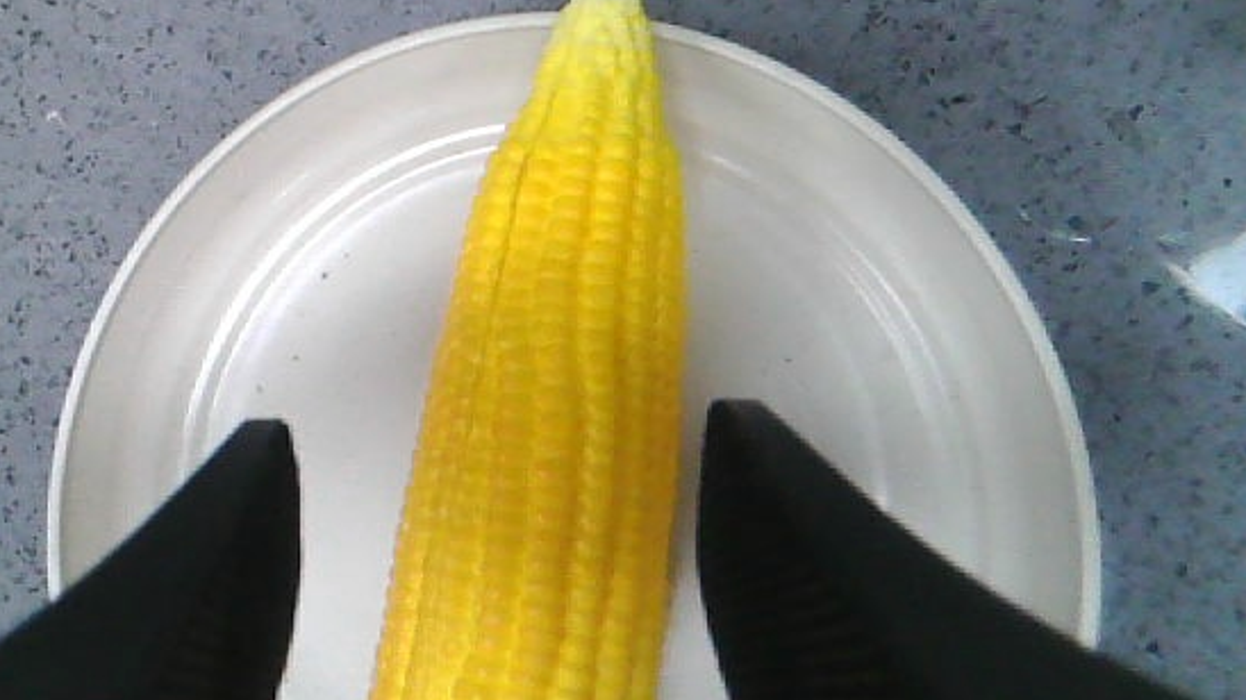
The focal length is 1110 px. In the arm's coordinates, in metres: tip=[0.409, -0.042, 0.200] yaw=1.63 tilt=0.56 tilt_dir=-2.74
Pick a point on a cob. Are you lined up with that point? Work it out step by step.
Cob: at (530, 569)
Going straight down, the gripper lands at: (559, 459)
Offset right in the picture: about -0.005 m
Offset up in the picture: about -0.017 m
Picture right, in the arm's axes = (cos(yaw), sin(yaw)) = (cos(1.63), sin(1.63)) = (-0.059, 0.998)
Picture up, in the arm's axes = (-sin(yaw), cos(yaw)) = (-0.998, -0.059)
Move = offset right * picture right + offset up * picture up = -0.005 * (-0.059, 0.998) + (-0.017) * (-0.998, -0.059) = (0.017, -0.004) m
Goal = tip + move = (0.409, -0.042) + (0.017, -0.004) = (0.426, -0.046) m
Length of the move = sqrt(0.017^2 + (-0.004)^2) = 0.017 m
Lined up (within 0.02 m)? 0.017 < 0.02, so yes
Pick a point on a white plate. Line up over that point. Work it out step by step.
White plate: at (283, 289)
Going straight down, the gripper lands at: (559, 459)
Offset right in the picture: about -0.066 m
Offset up in the picture: about 0.031 m
Picture right, in the arm's axes = (cos(yaw), sin(yaw)) = (cos(1.63), sin(1.63)) = (-0.059, 0.998)
Picture up, in the arm's axes = (-sin(yaw), cos(yaw)) = (-0.998, -0.059)
Move = offset right * picture right + offset up * picture up = -0.066 * (-0.059, 0.998) + 0.031 * (-0.998, -0.059) = (-0.027, -0.068) m
Goal = tip + move = (0.409, -0.042) + (-0.027, -0.068) = (0.382, -0.110) m
Length of the move = sqrt((-0.027)^2 + (-0.068)^2) = 0.073 m
Lined up already (within 0.02 m)? 0.073 >= 0.02, so no
